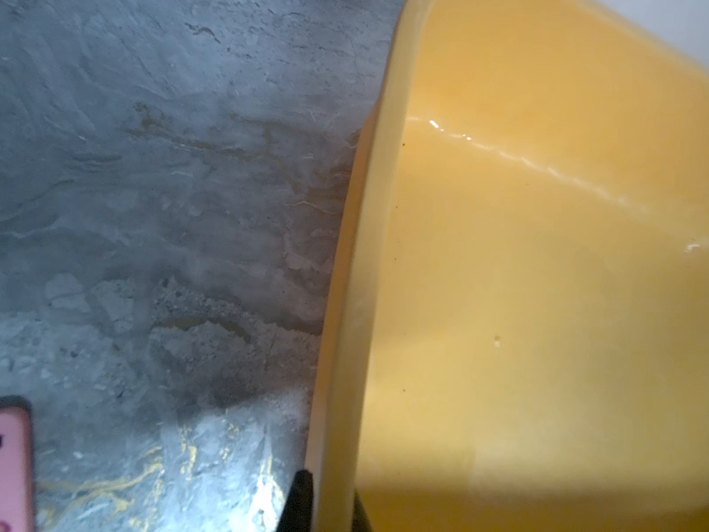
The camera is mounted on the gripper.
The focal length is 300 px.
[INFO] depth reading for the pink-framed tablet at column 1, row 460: 0.094 meters
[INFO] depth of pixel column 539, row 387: 0.171 meters
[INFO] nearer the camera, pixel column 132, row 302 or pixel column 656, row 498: Pixel column 132, row 302
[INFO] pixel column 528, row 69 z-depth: 0.131 meters
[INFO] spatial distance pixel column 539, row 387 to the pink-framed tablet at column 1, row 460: 0.233 meters
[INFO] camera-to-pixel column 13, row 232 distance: 0.091 meters
